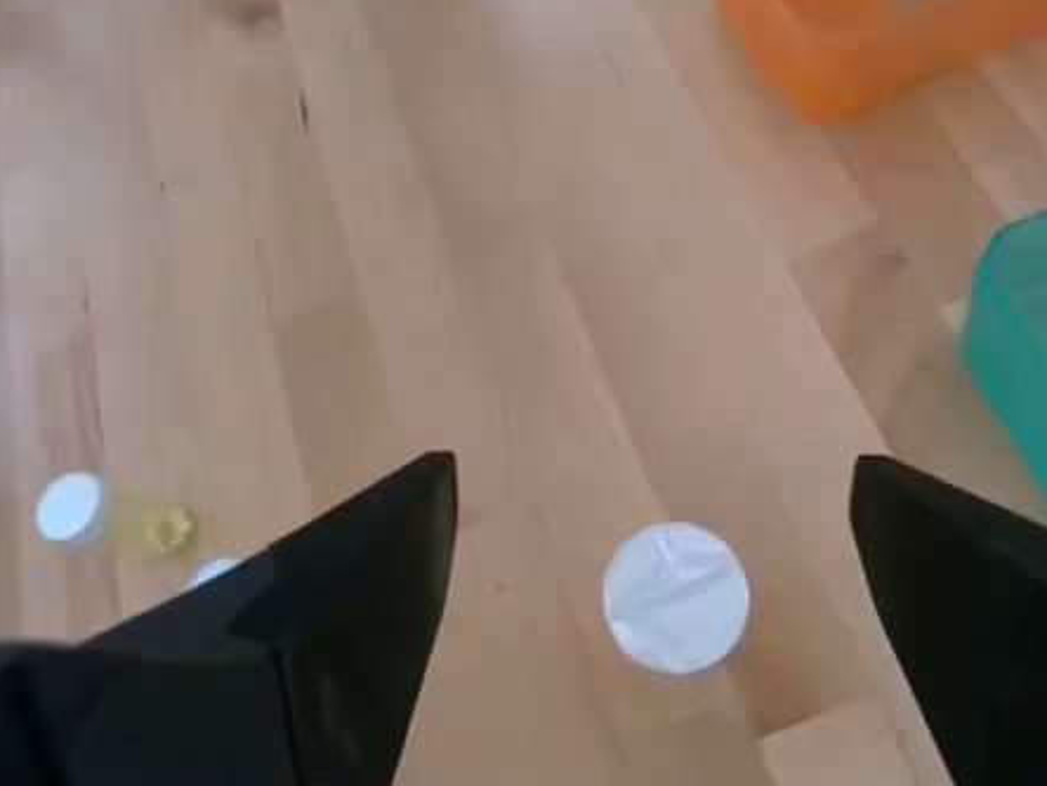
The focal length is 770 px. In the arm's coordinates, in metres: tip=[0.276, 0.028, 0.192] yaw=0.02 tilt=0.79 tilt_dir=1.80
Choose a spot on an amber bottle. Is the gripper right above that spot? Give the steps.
Amber bottle: pixel (677, 595)
Going straight down, the gripper lands at: (720, 598)
Error right in the picture ≈ -0.013 m
Error up in the picture ≈ 0.001 m
Picture right, in the arm's axes = (cos(yaw), sin(yaw)) = (cos(0.02), sin(0.02)) = (1.000, 0.020)
Picture up, in the arm's axes = (-sin(yaw), cos(yaw)) = (-0.020, 1.000)
Move = error right × picture right + error up × picture up = -0.013 × (1.000, 0.020) + 0.001 × (-0.020, 1.000) = (-0.013, 0.001) m
Goal = tip + move = (0.276, 0.028) + (-0.013, 0.001) = (0.263, 0.029) m
Length of the move = √((-0.013)² + 0.001²) = 0.013 m
Lined up (within 0.02 m)? 0.013 < 0.02, so yes
